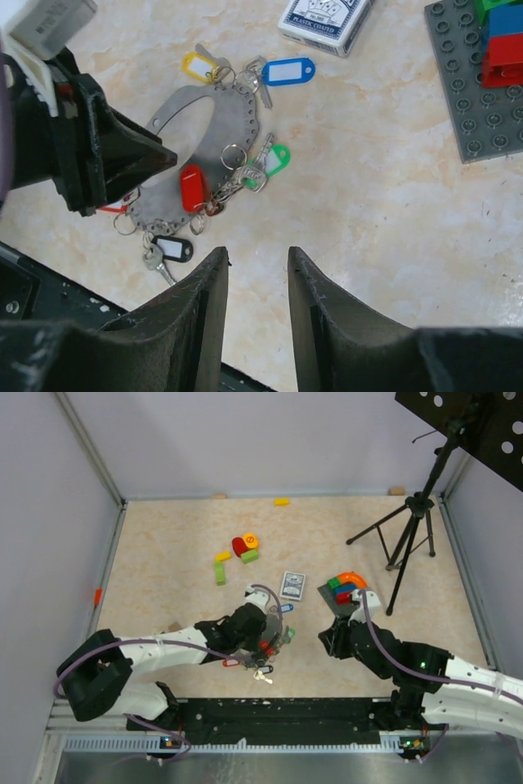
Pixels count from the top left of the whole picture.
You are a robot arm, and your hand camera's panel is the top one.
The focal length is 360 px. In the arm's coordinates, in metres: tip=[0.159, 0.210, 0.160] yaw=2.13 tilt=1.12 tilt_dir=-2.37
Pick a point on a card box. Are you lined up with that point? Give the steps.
Card box: pixel (324, 18)
Spot straight below the gripper: (335, 266)
Error right in the picture ≈ 0.004 m
Error up in the picture ≈ 0.199 m
Picture right, in the arm's axes = (cos(yaw), sin(yaw)) = (cos(2.13), sin(2.13)) = (-0.531, 0.848)
Picture up, in the arm's axes = (-sin(yaw), cos(yaw)) = (-0.848, -0.531)
Move = error right × picture right + error up × picture up = 0.004 × (-0.531, 0.848) + 0.199 × (-0.848, -0.531) = (-0.171, -0.102) m
Target = tip + move = (0.159, 0.210) + (-0.171, -0.102) = (-0.012, 0.108) m
Length of the move = √((-0.171)² + (-0.102)²) = 0.199 m
Lined up (within 0.02 m)? 0.199 ≥ 0.02, so no
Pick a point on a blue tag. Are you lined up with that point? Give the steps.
Blue tag: pixel (286, 71)
Spot straight below the gripper: (335, 266)
Error right in the picture ≈ -0.035 m
Error up in the picture ≈ 0.170 m
Picture right, in the arm's axes = (cos(yaw), sin(yaw)) = (cos(2.13), sin(2.13)) = (-0.531, 0.848)
Picture up, in the arm's axes = (-sin(yaw), cos(yaw)) = (-0.848, -0.531)
Move = error right × picture right + error up × picture up = -0.035 × (-0.531, 0.848) + 0.170 × (-0.848, -0.531) = (-0.126, -0.120) m
Target = tip + move = (0.159, 0.210) + (-0.126, -0.120) = (0.033, 0.090) m
Length of the move = √((-0.126)² + (-0.120)²) = 0.174 m
Lined up (within 0.02 m)? 0.174 ≥ 0.02, so no
